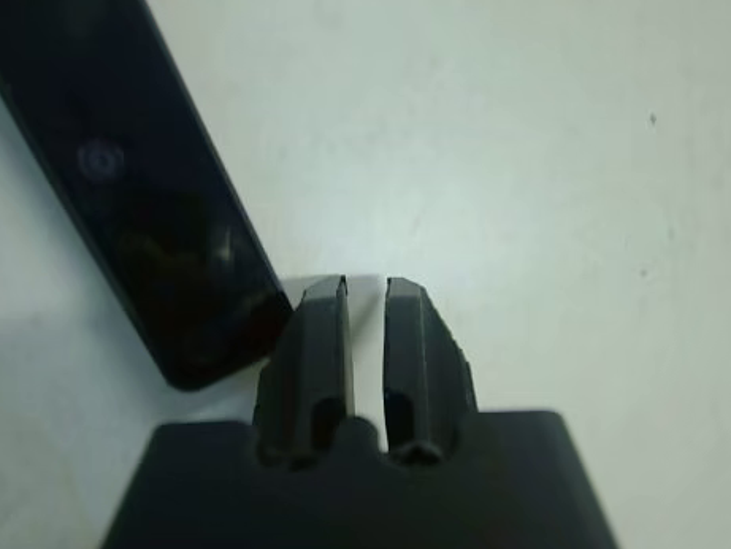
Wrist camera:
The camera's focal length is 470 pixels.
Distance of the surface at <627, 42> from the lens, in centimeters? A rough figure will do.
The surface at <627, 42> sits about 14 centimeters away.
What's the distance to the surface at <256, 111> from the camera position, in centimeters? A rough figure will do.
Approximately 10 centimeters.
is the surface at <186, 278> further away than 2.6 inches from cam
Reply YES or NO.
YES
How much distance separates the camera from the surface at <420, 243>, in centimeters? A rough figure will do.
Estimated at 12 centimeters.
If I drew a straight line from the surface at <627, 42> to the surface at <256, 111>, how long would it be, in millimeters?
Approximately 112 millimeters.
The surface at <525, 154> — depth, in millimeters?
Looks like 132 millimeters.
